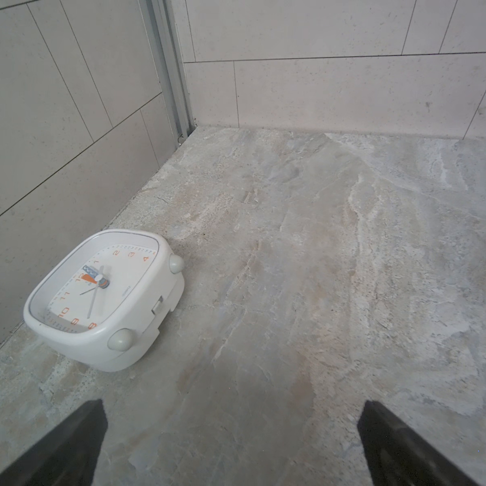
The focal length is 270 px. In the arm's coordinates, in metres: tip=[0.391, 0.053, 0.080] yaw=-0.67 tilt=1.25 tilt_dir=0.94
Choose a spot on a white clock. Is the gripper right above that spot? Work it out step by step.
White clock: at (104, 295)
Going straight down, the gripper lands at: (245, 461)
Error right in the image ≈ -0.089 m
Error up in the image ≈ 0.084 m
Image right, in the arm's axes = (cos(yaw), sin(yaw)) = (cos(-0.67), sin(-0.67)) = (0.784, -0.621)
Image up, in the arm's axes = (-sin(yaw), cos(yaw)) = (0.621, 0.784)
Move = error right * image right + error up * image up = -0.089 * (0.784, -0.621) + 0.084 * (0.621, 0.784) = (-0.018, 0.121) m
Goal = tip + move = (0.391, 0.053) + (-0.018, 0.121) = (0.373, 0.174) m
Length of the move = sqrt((-0.018)^2 + 0.121^2) = 0.122 m
Lined up (within 0.02 m)? 0.122 >= 0.02, so no
